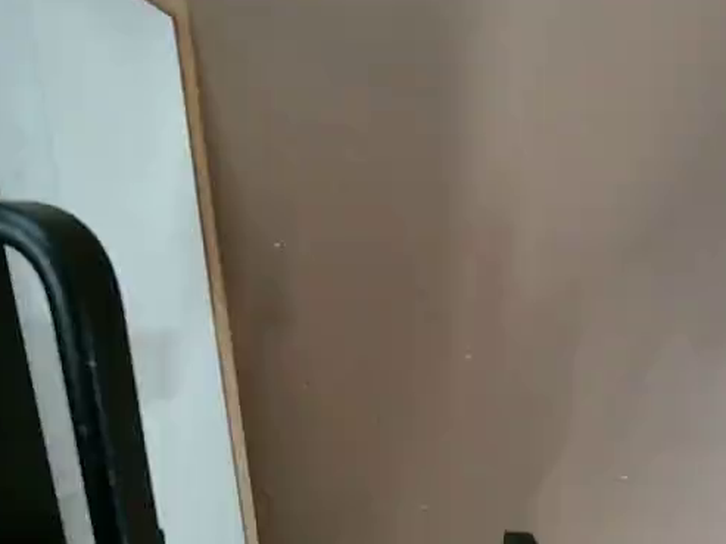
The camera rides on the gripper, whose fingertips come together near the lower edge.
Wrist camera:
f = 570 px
[request] Work out how the tool tip must move in its own frame to touch the dark loop handle at (90, 376). (in cm) Answer in a sentence.
[reply] It needs 3.5 cm to the left, 5.5 cm up and 6.0 cm back.
